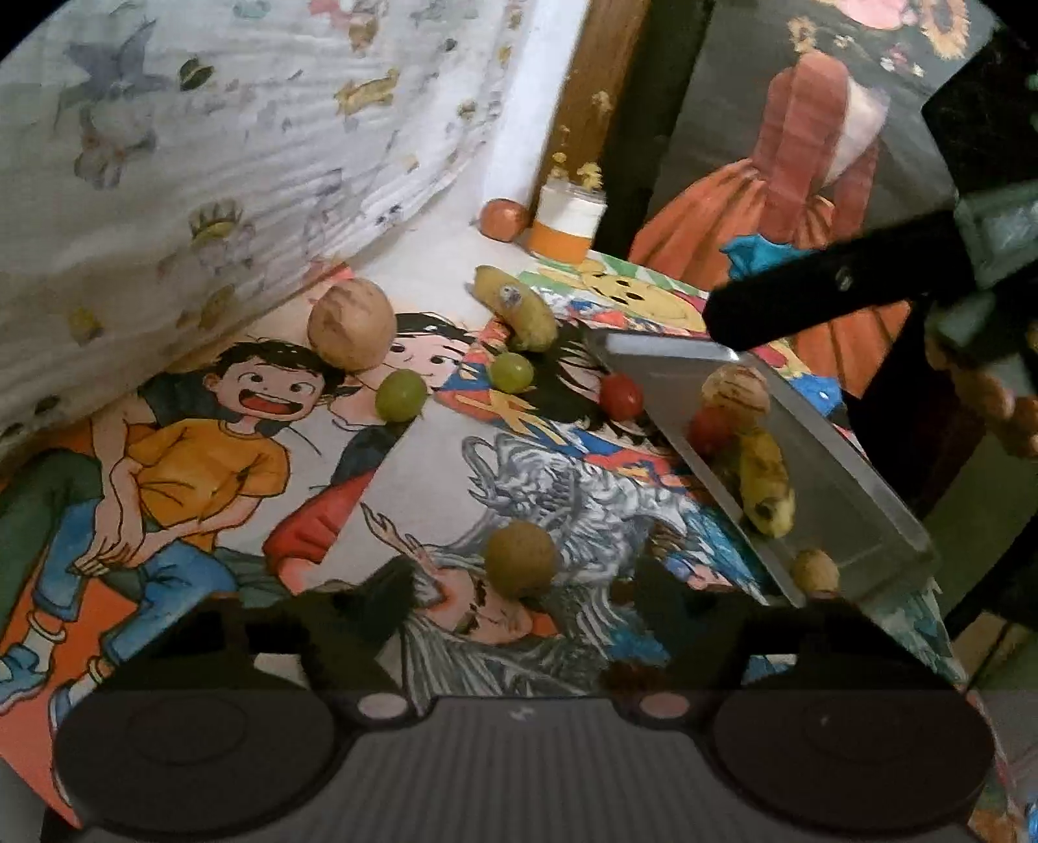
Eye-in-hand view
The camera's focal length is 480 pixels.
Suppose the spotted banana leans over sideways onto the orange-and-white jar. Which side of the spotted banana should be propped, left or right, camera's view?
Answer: Left.
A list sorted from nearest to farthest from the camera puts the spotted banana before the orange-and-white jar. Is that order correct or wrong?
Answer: Correct.
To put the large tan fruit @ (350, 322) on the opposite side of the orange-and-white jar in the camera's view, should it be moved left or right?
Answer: Right.
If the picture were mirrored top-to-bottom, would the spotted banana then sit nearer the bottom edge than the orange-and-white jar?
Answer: No.
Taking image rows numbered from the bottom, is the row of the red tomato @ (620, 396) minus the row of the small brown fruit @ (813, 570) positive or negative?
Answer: Positive.
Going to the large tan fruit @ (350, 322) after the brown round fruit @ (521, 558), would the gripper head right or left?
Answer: Left.
